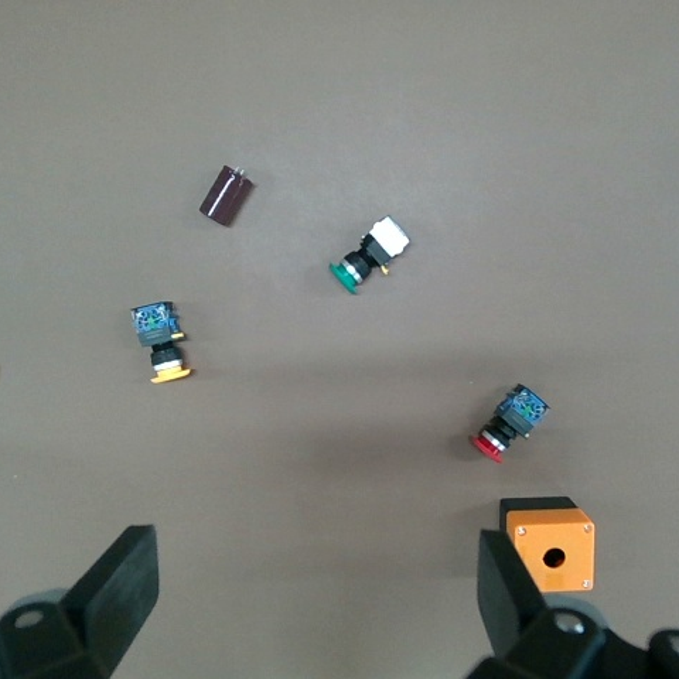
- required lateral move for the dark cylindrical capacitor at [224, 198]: left
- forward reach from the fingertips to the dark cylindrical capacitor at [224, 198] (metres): 0.383
